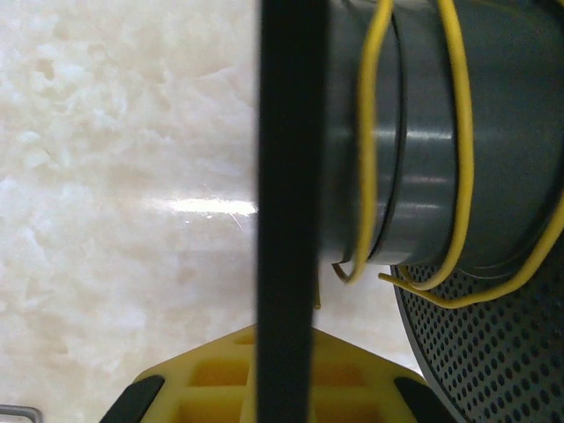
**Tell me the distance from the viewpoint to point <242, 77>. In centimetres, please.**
21.6

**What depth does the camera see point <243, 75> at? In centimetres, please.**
21.6

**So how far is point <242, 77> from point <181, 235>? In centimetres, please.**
10.7

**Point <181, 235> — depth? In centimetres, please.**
22.2

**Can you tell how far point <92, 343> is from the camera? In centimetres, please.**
22.6

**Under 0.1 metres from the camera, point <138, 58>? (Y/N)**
N

